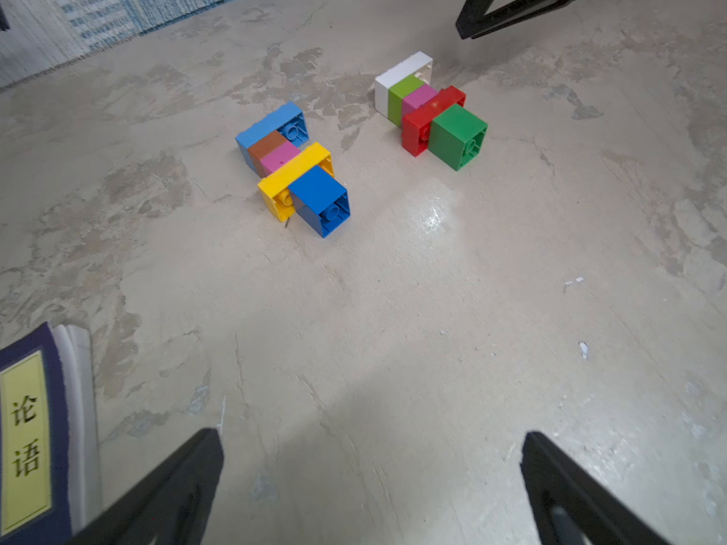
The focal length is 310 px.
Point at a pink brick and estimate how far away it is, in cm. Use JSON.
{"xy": [273, 162], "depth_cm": 25.6}
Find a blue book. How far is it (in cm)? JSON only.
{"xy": [21, 462], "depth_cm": 18.2}
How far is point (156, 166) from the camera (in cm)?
30.4
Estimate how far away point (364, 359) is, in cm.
21.4
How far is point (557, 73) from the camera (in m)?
0.341
